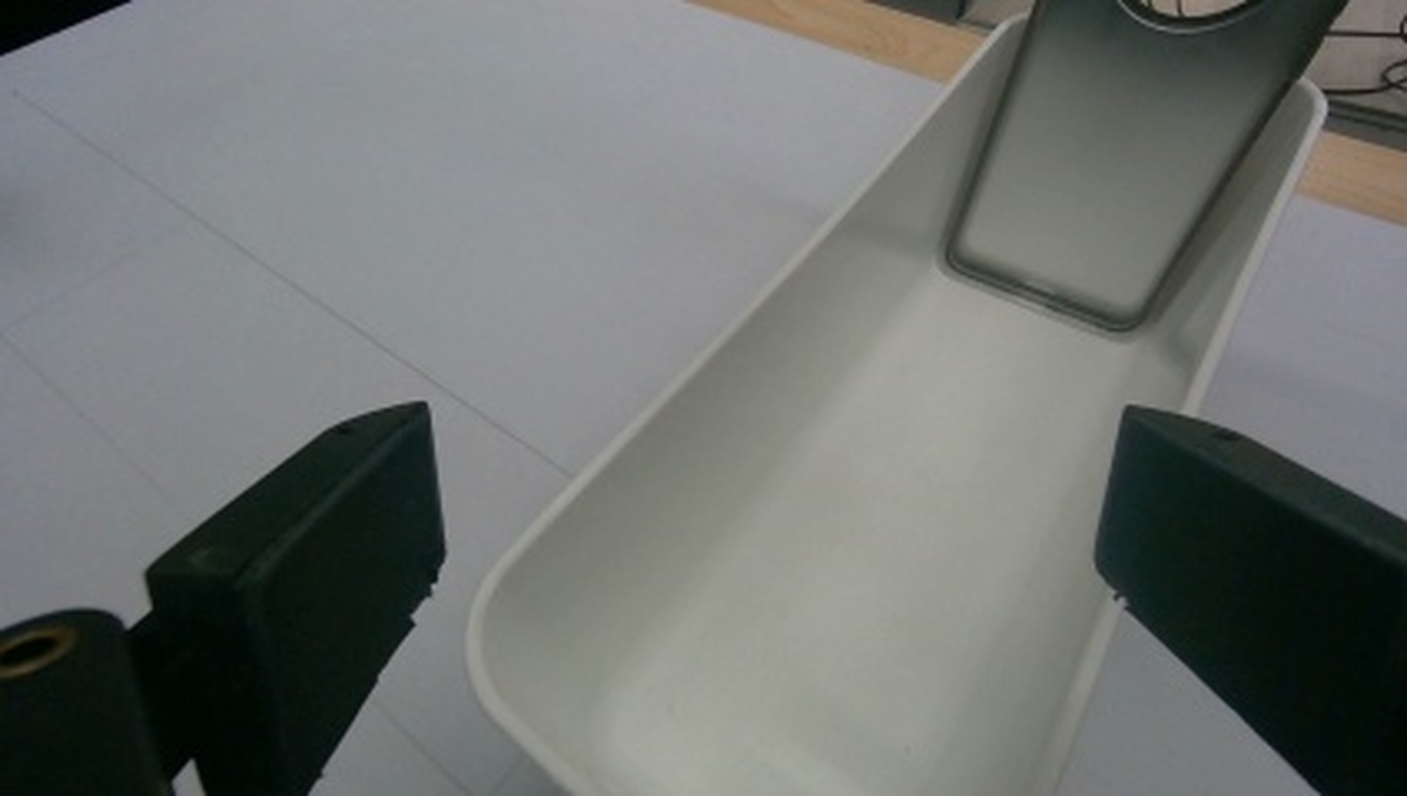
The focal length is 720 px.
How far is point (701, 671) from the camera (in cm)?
21.4
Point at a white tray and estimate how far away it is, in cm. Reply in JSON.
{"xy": [794, 608], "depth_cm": 22.5}
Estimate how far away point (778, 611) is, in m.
0.224
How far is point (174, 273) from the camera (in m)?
0.331
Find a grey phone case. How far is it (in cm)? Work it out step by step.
Position in the image: (1146, 91)
Edges: (1010, 81), (1232, 168)
Apparent size = √((1232 − 1010)² + (168 − 81)²) = 238 px
Physical size ≈ 7.8 cm
Depth = focal length × physical size / apparent size = 720 × 7.8 / 238 = 23.6 cm
